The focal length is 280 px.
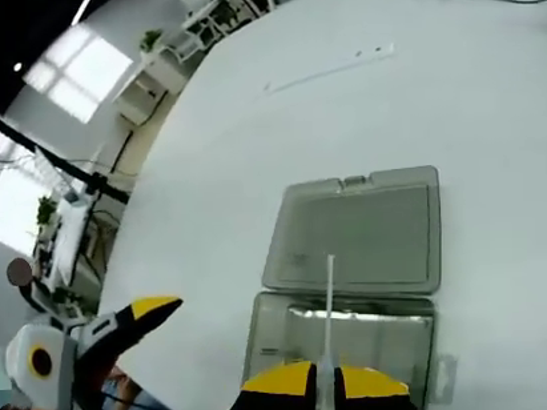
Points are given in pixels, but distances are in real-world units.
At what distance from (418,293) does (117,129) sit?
5314mm

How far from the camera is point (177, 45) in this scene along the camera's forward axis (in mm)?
3013

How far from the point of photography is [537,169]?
6.91 inches

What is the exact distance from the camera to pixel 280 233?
288 millimetres

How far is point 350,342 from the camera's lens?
22.0 centimetres

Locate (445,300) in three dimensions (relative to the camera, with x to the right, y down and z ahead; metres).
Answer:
(0.137, 0.076, 0.188)

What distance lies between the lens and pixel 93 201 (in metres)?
0.71

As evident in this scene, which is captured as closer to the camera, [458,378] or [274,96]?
[458,378]

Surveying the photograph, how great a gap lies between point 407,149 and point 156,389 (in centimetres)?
49.8

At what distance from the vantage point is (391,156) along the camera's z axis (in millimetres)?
285

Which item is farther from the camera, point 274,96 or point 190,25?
point 190,25

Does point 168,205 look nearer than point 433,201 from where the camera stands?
No

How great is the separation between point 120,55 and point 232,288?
5.81m

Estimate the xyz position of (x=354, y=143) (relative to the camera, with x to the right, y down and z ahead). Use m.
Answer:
(0.095, -0.077, 0.326)

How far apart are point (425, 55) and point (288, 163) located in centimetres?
26.1

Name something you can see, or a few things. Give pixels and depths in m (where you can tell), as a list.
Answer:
- divider [329, 292]
- box [378, 340]: 0.206 m

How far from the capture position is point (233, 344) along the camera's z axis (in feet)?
0.99

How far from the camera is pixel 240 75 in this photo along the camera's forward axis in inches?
26.31
